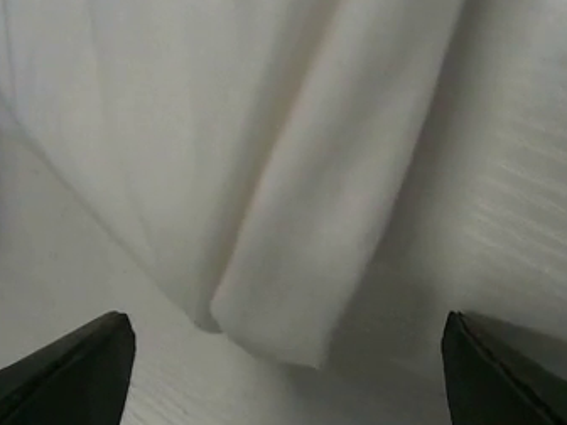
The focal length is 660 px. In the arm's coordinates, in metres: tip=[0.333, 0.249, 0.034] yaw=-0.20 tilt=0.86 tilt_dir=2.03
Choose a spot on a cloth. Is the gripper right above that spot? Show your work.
Cloth: at (208, 22)
Spot straight below the gripper: (320, 315)
Gap right in the image ≈ -0.029 m
Gap up in the image ≈ 0.069 m
Image right, in the arm's axes = (cos(yaw), sin(yaw)) = (cos(-0.20), sin(-0.20)) = (0.980, -0.199)
Image up, in the arm's axes = (-sin(yaw), cos(yaw)) = (0.199, 0.980)
Move = gap right × image right + gap up × image up = -0.029 × (0.980, -0.199) + 0.069 × (0.199, 0.980) = (-0.015, 0.073) m
Target = tip + move = (0.333, 0.249) + (-0.015, 0.073) = (0.318, 0.322) m
Distance to move = √((-0.015)² + 0.073²) = 0.075 m
Lined up (within 0.02 m)? 0.075 ≥ 0.02, so no
